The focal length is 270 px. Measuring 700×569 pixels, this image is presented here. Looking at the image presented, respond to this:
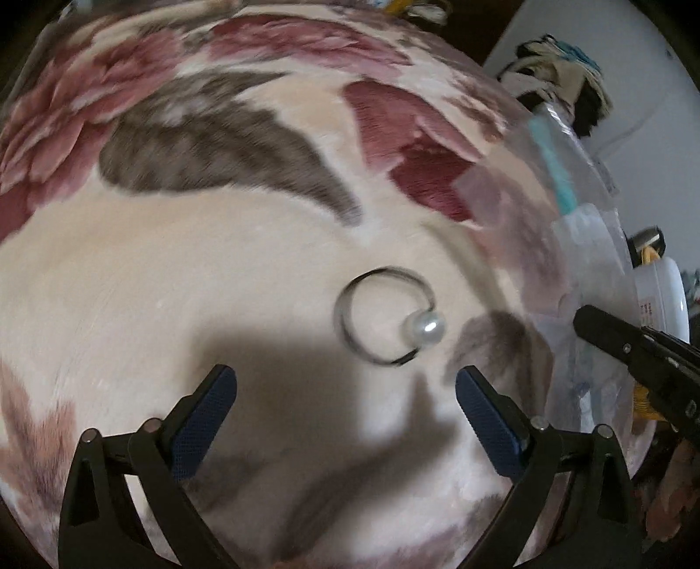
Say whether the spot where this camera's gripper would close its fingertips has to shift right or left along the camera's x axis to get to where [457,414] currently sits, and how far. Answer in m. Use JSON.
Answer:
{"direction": "right", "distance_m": 0.068}

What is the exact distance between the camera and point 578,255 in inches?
3.75

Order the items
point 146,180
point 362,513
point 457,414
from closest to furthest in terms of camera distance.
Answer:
point 362,513 → point 457,414 → point 146,180

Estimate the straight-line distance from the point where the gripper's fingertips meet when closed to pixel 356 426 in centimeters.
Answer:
3.8

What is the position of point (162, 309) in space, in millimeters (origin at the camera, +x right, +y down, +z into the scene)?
(-102, 9, 122)

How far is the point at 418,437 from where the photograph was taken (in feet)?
0.453

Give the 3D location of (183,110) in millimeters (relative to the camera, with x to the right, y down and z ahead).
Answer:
(-174, -192, 194)

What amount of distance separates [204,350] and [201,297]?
0.028 metres

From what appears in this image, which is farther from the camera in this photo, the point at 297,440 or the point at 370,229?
the point at 370,229

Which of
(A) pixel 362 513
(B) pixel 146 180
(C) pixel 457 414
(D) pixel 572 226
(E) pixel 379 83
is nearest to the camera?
(D) pixel 572 226

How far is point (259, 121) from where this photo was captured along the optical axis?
0.204 metres

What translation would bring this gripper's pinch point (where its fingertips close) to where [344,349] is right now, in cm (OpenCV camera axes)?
(-0.2, -0.4, 1.5)

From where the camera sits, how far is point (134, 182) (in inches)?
6.49

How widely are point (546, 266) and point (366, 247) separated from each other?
11.2 cm

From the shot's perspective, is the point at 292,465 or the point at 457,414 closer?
the point at 292,465

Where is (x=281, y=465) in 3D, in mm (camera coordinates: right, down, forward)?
(-36, 92, 119)

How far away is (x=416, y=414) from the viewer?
142 millimetres

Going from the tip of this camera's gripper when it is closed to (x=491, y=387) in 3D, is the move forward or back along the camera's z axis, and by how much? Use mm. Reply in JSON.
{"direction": "back", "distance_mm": 42}

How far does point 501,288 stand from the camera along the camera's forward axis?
18.1 cm

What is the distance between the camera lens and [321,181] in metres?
0.190

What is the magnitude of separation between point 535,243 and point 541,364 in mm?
113

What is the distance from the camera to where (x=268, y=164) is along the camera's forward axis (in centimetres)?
18.7

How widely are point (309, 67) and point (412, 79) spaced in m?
0.170

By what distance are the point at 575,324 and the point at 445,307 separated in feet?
0.283

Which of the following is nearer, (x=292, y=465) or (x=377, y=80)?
(x=292, y=465)

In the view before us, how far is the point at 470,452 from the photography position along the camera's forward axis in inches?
5.50

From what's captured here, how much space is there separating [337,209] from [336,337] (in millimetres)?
90
